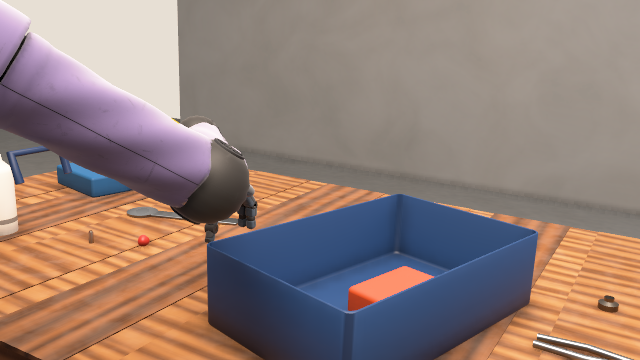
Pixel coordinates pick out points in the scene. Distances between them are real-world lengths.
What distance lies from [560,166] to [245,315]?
2636 mm

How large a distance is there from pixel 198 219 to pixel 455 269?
0.378 metres

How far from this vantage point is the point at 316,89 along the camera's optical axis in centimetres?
375.5

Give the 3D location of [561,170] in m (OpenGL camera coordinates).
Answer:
(1.229, 0.048, -3.116)

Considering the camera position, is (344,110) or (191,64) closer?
(344,110)

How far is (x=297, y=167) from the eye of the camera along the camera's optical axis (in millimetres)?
3724

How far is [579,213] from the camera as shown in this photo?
9.734 ft

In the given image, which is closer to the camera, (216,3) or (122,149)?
(122,149)

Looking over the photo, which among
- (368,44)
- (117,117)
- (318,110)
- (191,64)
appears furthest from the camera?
(191,64)

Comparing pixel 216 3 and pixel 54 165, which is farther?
pixel 216 3

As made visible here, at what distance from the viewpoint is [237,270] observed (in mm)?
850

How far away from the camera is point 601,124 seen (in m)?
2.979

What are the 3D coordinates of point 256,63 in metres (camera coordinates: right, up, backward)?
(-0.409, 0.750, -3.944)

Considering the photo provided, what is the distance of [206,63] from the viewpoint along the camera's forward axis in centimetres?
415.3

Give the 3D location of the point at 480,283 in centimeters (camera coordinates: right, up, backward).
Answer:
(23.6, -15.2, -89.9)

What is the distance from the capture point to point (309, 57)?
373.5 centimetres

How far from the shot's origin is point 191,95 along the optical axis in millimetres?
4277

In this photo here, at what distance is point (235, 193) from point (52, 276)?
0.605 meters

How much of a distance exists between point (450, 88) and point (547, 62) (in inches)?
20.24

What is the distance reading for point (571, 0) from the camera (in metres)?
2.939

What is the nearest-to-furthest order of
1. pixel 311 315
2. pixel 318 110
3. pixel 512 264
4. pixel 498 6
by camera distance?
pixel 311 315 → pixel 512 264 → pixel 498 6 → pixel 318 110

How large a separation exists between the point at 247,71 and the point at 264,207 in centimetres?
259.8

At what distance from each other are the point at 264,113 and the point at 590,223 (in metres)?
2.087
